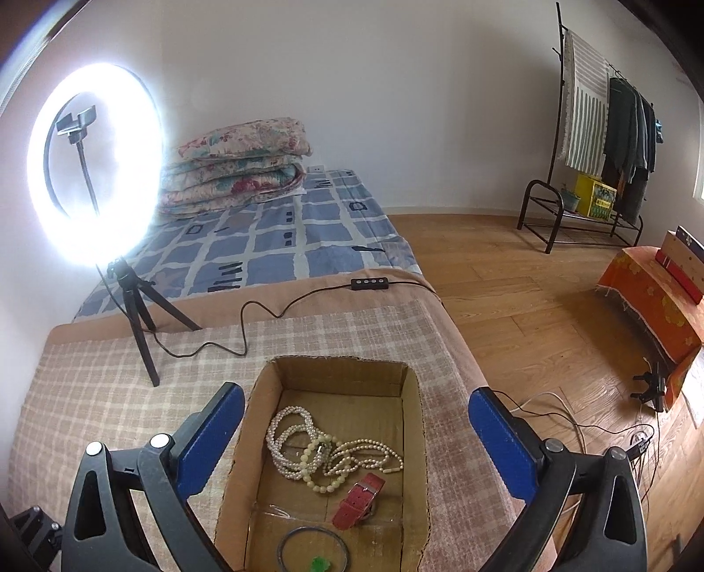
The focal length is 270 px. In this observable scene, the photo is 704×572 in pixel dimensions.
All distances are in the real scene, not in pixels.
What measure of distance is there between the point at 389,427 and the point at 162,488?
27.9cm

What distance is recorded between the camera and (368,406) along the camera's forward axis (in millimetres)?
314

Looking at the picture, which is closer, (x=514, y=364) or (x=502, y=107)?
(x=514, y=364)

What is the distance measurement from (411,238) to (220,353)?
1.198 meters

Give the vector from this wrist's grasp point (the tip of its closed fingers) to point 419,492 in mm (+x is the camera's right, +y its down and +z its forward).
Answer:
(57, 129, 65)

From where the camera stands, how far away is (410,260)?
0.601 m

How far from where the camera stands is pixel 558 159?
1078 millimetres

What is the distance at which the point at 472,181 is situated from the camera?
151.6cm

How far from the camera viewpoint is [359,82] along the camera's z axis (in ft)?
3.469

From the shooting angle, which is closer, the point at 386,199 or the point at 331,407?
the point at 331,407

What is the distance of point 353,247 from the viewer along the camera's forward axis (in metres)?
0.652

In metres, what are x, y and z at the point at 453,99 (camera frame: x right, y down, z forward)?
(0.573, -1.187, 1.146)

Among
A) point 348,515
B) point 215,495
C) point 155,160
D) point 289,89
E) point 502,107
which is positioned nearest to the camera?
point 348,515

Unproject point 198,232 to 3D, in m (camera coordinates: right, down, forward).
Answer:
(-0.530, -0.251, 0.788)

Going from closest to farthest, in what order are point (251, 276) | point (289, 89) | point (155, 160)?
point (251, 276) < point (155, 160) < point (289, 89)

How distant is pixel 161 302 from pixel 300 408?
28.4 cm

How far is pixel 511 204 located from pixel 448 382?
1.873 metres

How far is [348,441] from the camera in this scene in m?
0.271

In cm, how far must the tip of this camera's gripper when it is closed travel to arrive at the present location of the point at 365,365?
17.3

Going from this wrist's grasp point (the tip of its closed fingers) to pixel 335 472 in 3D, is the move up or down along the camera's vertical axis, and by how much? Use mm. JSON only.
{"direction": "down", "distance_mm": 139}

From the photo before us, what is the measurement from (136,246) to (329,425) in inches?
40.13

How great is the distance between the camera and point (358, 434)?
0.286 m

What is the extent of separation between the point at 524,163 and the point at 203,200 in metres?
1.955

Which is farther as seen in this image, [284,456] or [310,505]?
[284,456]

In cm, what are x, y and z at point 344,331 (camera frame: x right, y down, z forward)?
(-1.5, 4.0, 41.7)

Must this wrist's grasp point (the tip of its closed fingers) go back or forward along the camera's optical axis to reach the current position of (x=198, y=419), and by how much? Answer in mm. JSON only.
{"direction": "back", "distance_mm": 53}

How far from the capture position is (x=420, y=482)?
7.90 inches
